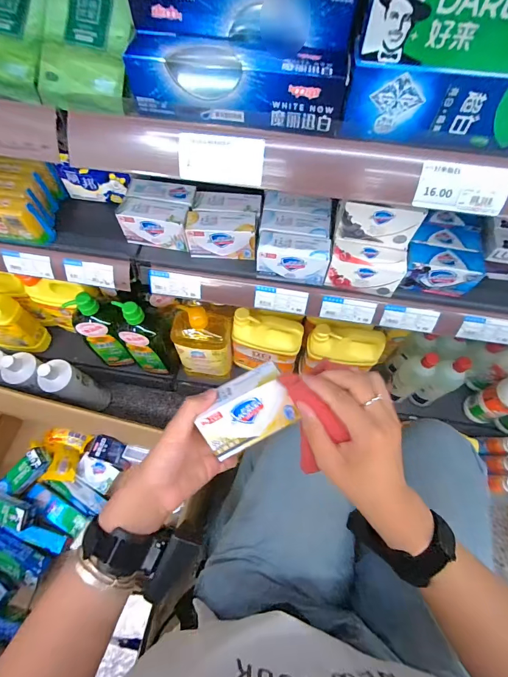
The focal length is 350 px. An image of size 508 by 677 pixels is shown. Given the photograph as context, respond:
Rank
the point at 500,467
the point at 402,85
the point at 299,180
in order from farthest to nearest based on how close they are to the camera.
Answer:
the point at 500,467 > the point at 299,180 > the point at 402,85

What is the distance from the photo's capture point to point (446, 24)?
0.233 m

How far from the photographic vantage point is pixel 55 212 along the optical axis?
56.0 cm

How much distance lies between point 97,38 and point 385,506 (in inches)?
18.64

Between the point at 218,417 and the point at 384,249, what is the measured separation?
31.7 cm

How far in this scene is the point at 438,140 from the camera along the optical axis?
11.81 inches

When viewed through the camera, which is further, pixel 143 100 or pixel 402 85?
pixel 143 100

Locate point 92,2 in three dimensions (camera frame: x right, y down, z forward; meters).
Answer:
(-0.138, -0.288, 0.296)

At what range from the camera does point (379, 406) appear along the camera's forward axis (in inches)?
11.73

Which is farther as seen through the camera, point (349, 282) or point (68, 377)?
point (68, 377)

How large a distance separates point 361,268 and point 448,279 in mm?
121

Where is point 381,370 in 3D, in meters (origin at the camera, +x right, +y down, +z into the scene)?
(0.334, 0.084, 0.909)

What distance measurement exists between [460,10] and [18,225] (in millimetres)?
544

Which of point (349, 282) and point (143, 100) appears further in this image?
point (349, 282)

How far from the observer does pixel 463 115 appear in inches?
10.91

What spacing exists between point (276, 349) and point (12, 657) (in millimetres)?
561

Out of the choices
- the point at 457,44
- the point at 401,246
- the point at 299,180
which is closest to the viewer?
the point at 457,44

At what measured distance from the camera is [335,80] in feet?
0.885

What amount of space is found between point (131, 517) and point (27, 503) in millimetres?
638

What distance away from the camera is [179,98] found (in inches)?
11.80

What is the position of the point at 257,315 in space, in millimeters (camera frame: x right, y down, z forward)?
(8, -47, 689)

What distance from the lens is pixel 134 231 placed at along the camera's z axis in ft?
1.681

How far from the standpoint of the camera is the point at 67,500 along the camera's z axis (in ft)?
2.782
